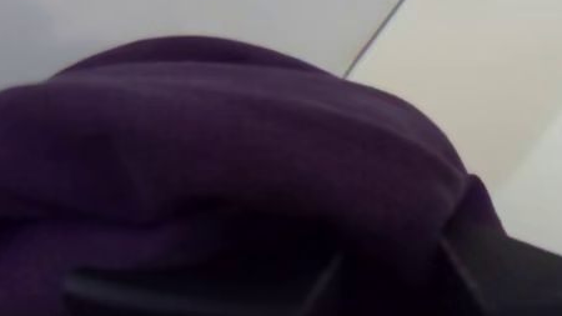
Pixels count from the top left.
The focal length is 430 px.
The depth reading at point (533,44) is 780 mm.
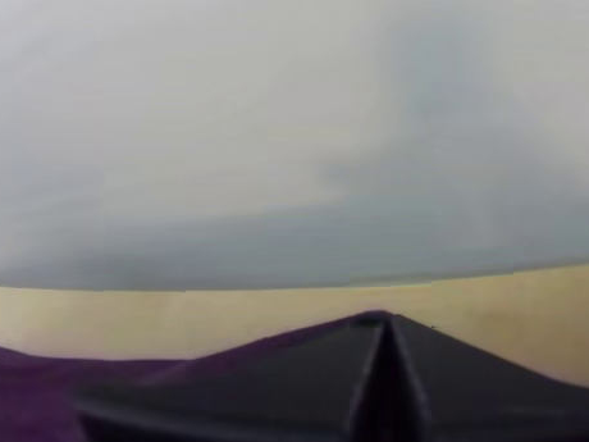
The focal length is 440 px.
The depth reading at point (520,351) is 250 mm.
